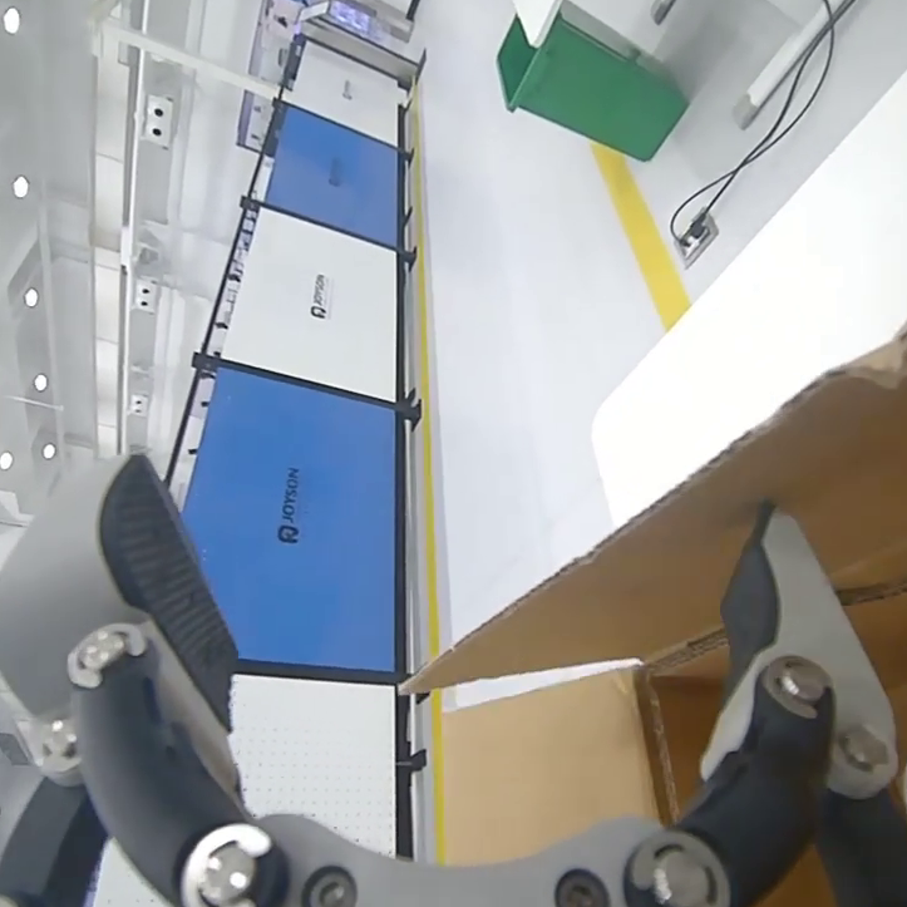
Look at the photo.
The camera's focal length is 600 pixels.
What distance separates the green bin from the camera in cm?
152 centimeters
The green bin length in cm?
54 centimeters
